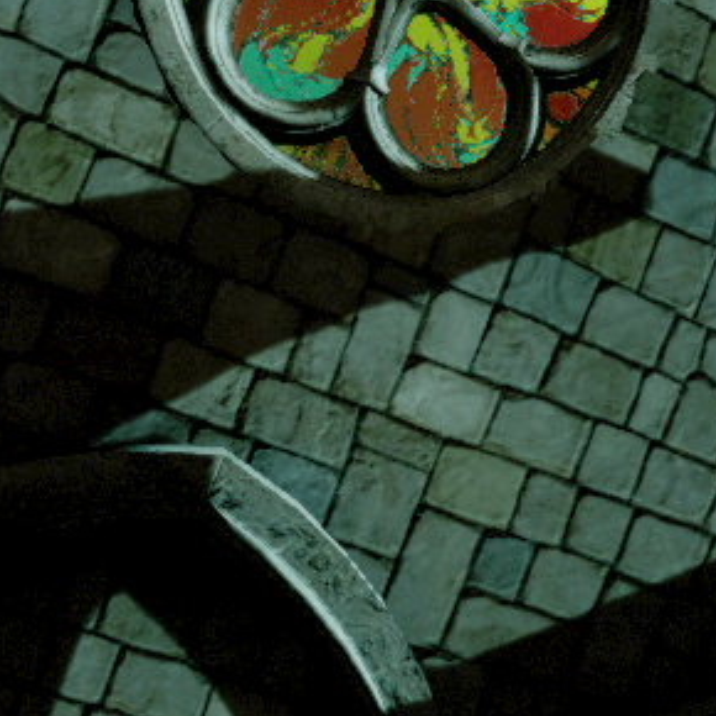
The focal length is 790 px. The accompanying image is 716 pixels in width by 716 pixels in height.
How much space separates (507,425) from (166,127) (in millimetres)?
2491

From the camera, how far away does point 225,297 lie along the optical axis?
421cm

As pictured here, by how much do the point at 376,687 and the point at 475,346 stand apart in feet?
6.34

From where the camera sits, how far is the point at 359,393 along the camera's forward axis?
4.38 meters

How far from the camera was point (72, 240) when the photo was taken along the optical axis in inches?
159

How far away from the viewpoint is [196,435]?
4260 mm

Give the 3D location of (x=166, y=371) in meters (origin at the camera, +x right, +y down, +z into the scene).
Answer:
(-1.03, 0.07, 4.19)

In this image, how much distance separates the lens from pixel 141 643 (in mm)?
4178

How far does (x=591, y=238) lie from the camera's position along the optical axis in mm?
4538

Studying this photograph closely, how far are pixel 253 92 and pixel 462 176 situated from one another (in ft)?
4.14

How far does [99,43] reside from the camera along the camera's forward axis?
3.97 metres

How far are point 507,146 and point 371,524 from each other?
2274 mm

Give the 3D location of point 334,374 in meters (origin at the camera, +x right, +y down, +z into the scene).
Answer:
(-0.14, 0.08, 4.35)

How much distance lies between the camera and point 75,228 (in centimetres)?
403

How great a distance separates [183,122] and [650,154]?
264 centimetres

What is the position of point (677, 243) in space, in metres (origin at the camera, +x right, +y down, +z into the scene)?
(1.85, -0.67, 4.63)

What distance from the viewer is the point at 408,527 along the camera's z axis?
4524 millimetres
